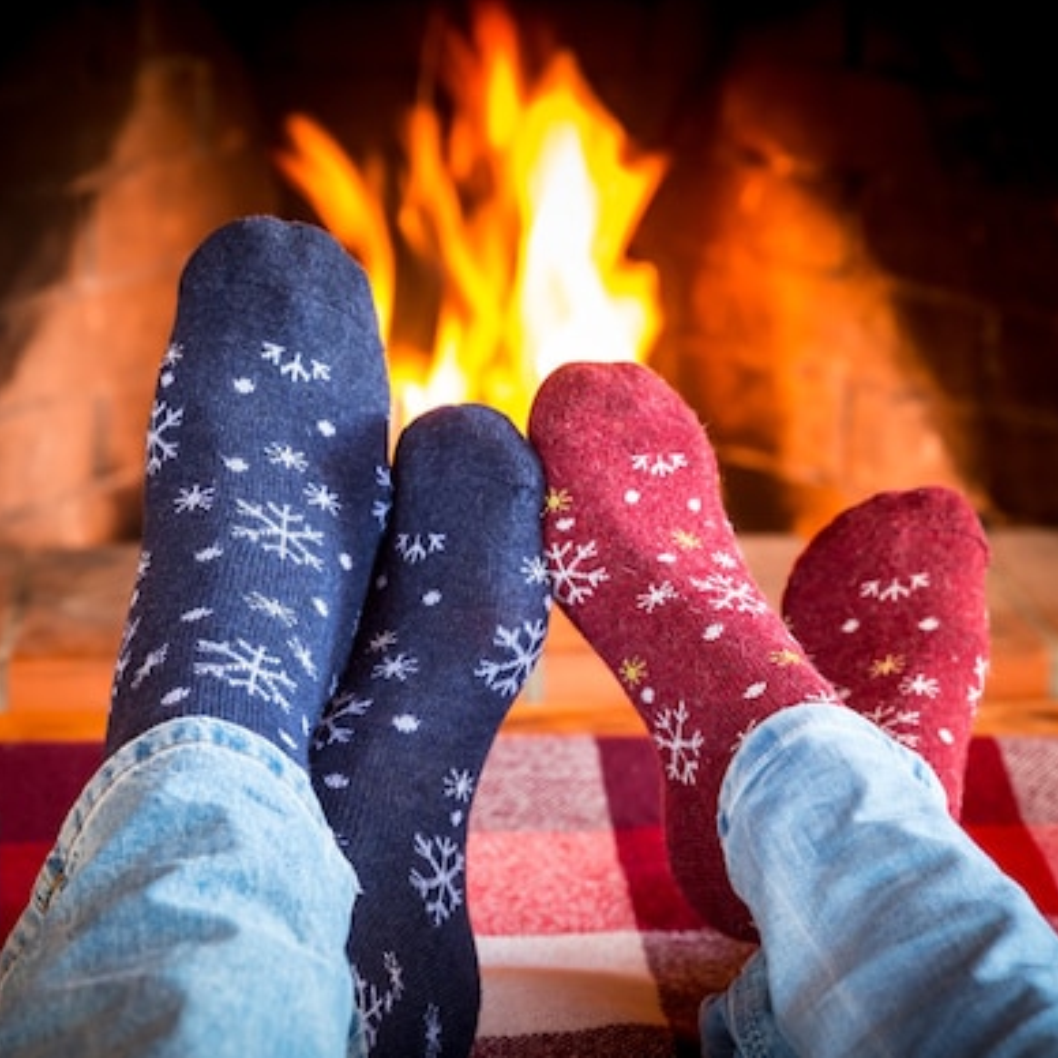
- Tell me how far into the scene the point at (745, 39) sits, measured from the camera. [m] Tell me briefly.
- 1.89 meters or so.
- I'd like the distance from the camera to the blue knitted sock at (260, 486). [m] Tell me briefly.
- Somewhere near 1.34 meters.
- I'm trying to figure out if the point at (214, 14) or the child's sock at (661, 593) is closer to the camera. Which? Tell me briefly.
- The child's sock at (661, 593), it seems.
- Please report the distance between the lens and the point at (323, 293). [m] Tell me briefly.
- That's 1.43 meters.
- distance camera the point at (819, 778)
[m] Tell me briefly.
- It's 1.15 meters away.
